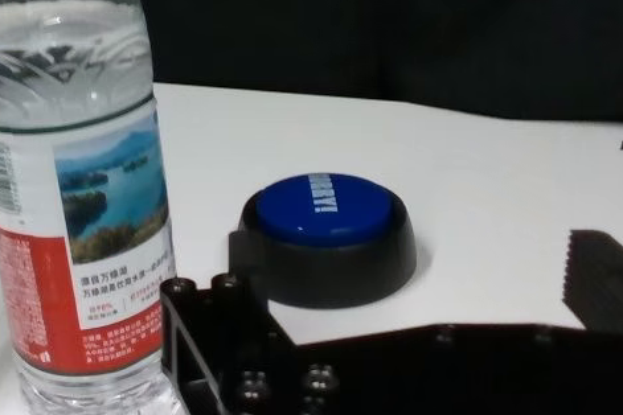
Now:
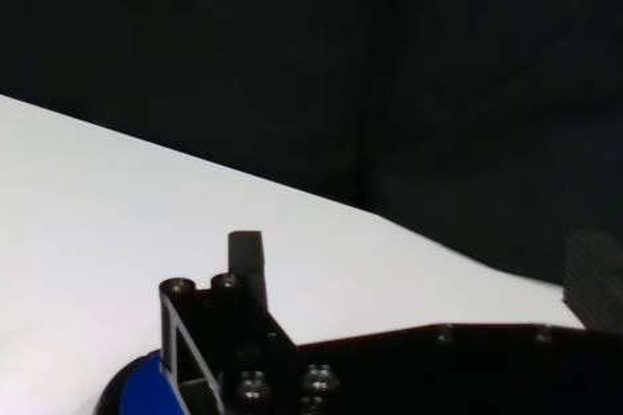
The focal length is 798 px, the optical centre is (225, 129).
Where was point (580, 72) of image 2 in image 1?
out of view
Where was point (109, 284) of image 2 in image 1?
[210, 176]
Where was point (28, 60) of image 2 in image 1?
hidden
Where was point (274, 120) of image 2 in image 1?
[305, 45]
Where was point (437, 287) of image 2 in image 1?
[460, 138]
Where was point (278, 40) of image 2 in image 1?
out of view
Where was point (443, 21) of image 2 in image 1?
out of view
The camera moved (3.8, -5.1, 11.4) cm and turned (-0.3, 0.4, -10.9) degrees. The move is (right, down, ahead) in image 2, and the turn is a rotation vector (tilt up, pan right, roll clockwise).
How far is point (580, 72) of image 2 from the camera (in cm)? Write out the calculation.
Same point in image 1: out of view, so can't triangulate
Depth ≈ 39.8 cm
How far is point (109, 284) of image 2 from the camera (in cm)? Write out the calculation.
Same point in image 1: (210, 176)
Lens distortion: small
Corrected for the turn = (210, 176) rotated by (0.3, -0.4, 10.9) degrees = (196, 168)
Parallax in y = 168 - 284 = -116 px
Pixels from centre = 168 - 129 = 39 px
Depth = (focal length · move down - pixels from centre · move ahead) / parallax = (798 · (-5.1) - 39 · 11.4) / (-116) = (-4069.8 - 444.6) / (-116) = -4514.4 / (-116) = 38.9 cm
